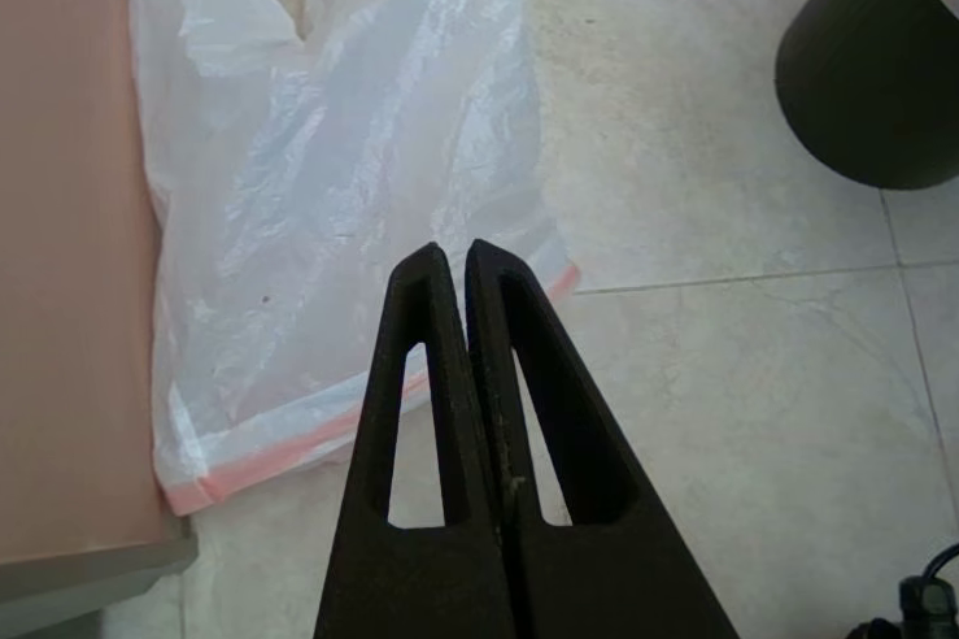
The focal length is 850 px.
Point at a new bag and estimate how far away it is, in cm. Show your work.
Location: (335, 192)
Edge pixels: (153, 204), (539, 182)
Apparent span = sqrt((539 - 153)^2 + (204 - 182)^2) = 387 px
Physical span: about 27.2 cm
Depth = focal length * physical span / apparent span = 850 * 27.2 / 387 = 59.7 cm
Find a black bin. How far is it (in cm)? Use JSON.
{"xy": [880, 91], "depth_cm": 62.9}
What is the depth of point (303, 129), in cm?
57.9
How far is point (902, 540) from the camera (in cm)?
66.0
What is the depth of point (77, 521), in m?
0.443
